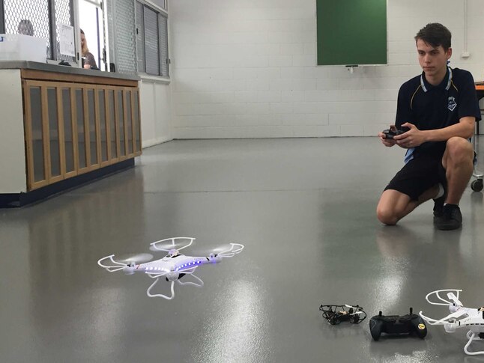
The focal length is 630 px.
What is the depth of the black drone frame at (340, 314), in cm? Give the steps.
Opposite edges: (322, 314), (367, 314)
Real size: about 13.0 cm
Size in the image = 367 - 322 = 45 px
Depth = focal length * real size / size in the image = 630 * 13.0 / 45 = 182.0 cm
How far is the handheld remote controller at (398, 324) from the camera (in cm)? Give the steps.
Opposite edges: (369, 326), (425, 323)
Real size: about 15.1 cm
Size in the image = sqrt((425 - 369)^2 + (326 - 323)^2) = 56 px
Depth = focal length * real size / size in the image = 630 * 15.1 / 56 = 169.9 cm
